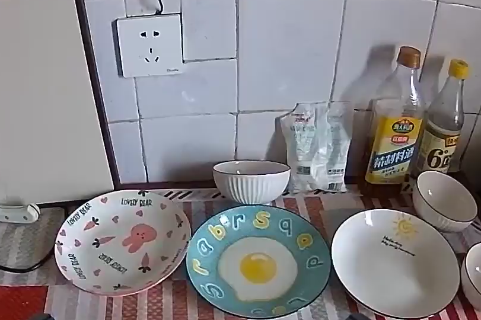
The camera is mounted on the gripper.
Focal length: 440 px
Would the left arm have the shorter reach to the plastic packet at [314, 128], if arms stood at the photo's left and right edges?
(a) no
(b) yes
a
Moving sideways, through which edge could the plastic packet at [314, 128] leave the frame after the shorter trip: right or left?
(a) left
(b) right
b
